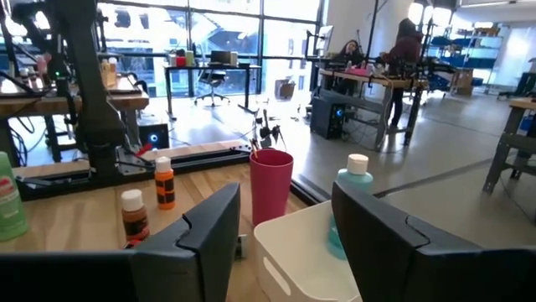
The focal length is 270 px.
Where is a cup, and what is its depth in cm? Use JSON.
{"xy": [271, 184], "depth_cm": 45.3}
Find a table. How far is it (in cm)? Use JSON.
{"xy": [382, 80], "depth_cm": 303.8}
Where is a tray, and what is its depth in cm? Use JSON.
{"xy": [306, 251], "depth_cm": 42.6}
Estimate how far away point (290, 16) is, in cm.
499.3
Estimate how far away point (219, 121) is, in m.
4.04
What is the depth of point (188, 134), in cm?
341.4
